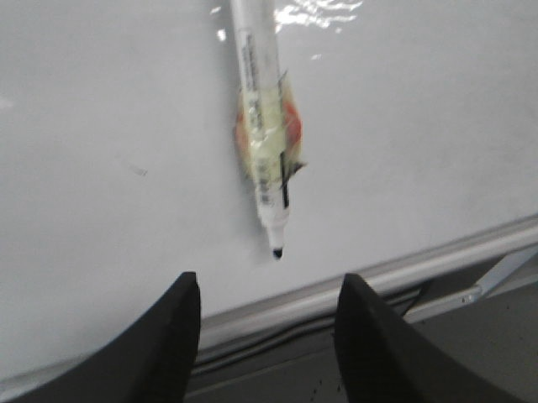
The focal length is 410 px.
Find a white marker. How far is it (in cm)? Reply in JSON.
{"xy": [253, 14], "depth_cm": 15.1}
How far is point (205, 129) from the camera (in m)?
0.183
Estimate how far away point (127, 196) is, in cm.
18.7
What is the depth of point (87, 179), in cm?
18.1
